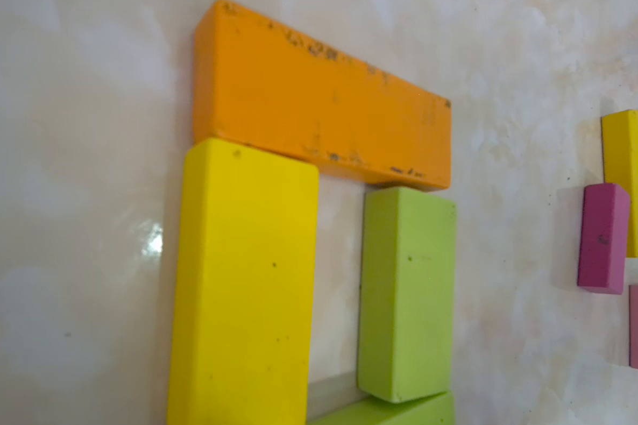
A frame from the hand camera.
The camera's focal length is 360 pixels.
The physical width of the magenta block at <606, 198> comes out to 1.0 inches.
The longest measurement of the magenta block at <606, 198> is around 2.4 inches.
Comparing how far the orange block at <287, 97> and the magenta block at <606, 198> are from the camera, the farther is the magenta block.
